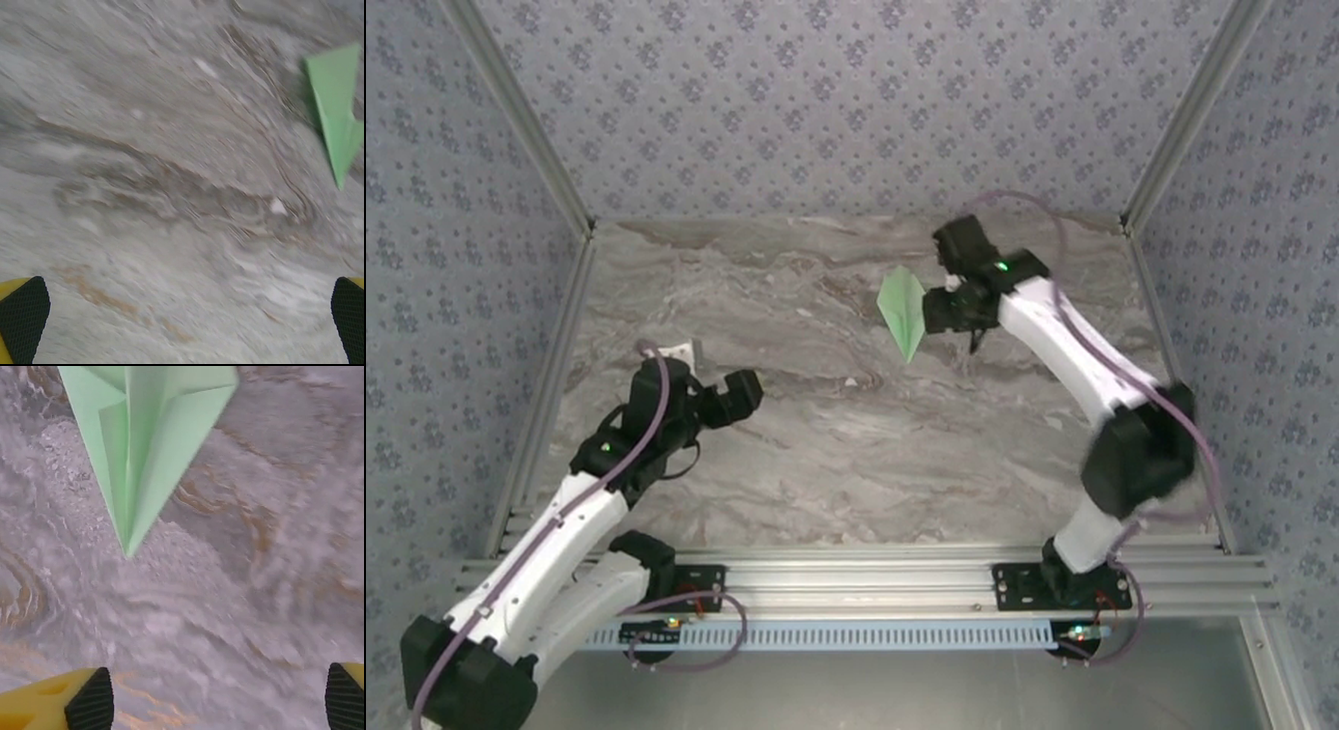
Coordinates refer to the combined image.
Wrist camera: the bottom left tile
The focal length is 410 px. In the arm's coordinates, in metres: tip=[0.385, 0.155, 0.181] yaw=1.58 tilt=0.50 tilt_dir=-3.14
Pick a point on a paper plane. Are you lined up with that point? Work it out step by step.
Paper plane: at (141, 396)
Where the gripper would land: (218, 601)
Error right in the image ≈ -0.047 m
Error up in the image ≈ 0.134 m
Image right, in the arm's axes = (cos(yaw), sin(yaw)) = (cos(1.58), sin(1.58)) = (-0.009, 1.000)
Image up, in the arm's axes = (-sin(yaw), cos(yaw)) = (-1.000, -0.009)
Move = error right · image right + error up · image up = -0.047 · (-0.009, 1.000) + 0.134 · (-1.000, -0.009) = (-0.134, -0.048) m
New position = tip + move = (0.385, 0.155) + (-0.134, -0.048) = (0.251, 0.107) m
Length of the move = √((-0.134)² + (-0.048)²) = 0.142 m
Lined up (within 0.02 m)? 0.142 ≥ 0.02, so no
